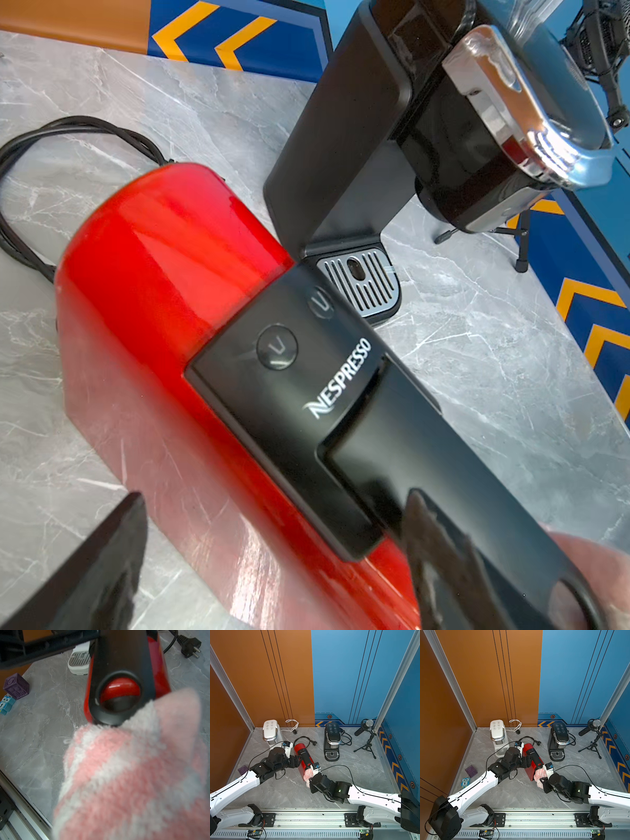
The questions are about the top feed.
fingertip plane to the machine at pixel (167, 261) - 4.8 cm.
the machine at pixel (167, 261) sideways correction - Left 3.6 cm.
